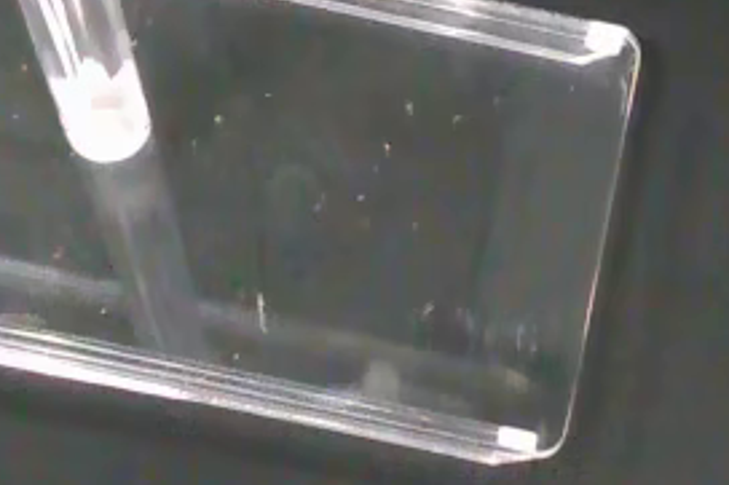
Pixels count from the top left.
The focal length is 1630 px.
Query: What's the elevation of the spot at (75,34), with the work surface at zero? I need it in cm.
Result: 4.6 cm.
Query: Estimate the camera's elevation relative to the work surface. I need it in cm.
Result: 29.0 cm.
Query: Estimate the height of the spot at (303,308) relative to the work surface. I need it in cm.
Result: 0.0 cm.
